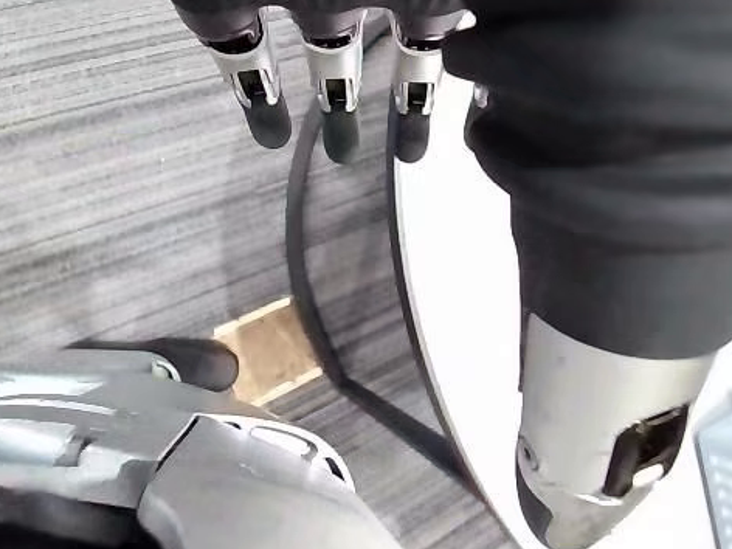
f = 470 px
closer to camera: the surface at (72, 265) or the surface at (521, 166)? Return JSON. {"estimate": "surface at (521, 166)"}
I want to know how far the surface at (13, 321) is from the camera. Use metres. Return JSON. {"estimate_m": 0.519}
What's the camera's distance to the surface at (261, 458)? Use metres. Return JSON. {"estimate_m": 0.161}
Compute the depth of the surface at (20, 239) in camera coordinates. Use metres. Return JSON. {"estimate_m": 0.521}
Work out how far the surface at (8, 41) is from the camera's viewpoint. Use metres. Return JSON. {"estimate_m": 0.517}
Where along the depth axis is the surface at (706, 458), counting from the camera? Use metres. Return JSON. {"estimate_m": 0.348}
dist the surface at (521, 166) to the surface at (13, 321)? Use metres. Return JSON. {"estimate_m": 0.606}
